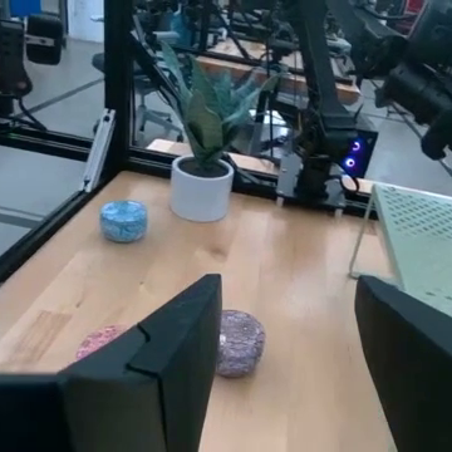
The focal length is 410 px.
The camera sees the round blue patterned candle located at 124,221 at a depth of 53.3 cm.
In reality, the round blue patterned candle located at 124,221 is 5.8 cm wide.
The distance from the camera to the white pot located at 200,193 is 60.9 cm.
